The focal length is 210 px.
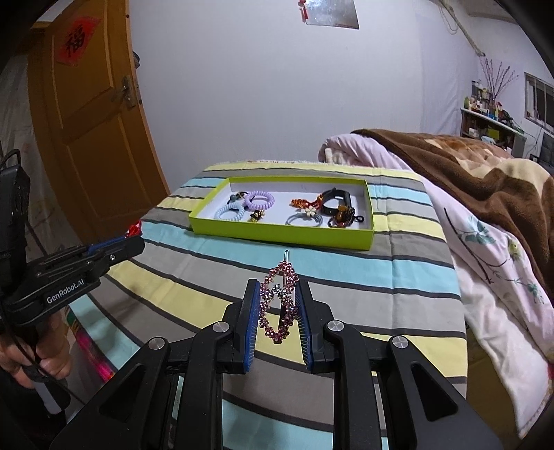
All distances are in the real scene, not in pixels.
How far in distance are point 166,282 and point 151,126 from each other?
1.342 m

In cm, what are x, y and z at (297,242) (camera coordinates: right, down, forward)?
(3.0, 1.4, 28.7)

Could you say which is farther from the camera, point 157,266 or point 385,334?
point 157,266

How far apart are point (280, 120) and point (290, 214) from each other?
1.146 metres

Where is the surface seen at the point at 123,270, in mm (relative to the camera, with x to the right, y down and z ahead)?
(-255, 63, 287)

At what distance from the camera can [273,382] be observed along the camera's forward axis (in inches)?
6.03

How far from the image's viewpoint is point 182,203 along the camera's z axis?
17.16 inches

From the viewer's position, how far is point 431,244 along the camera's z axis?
9.60 inches

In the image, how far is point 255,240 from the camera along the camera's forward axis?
311mm

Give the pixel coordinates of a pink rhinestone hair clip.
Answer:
(279,305)

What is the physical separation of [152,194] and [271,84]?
38.60 inches

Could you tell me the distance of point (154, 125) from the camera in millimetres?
1119

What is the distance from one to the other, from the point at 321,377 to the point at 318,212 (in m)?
0.250

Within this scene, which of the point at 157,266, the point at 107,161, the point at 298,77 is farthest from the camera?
the point at 298,77

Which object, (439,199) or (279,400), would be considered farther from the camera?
(439,199)

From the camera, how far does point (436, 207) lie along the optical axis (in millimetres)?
383

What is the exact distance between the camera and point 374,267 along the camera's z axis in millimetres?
239

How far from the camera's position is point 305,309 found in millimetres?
89
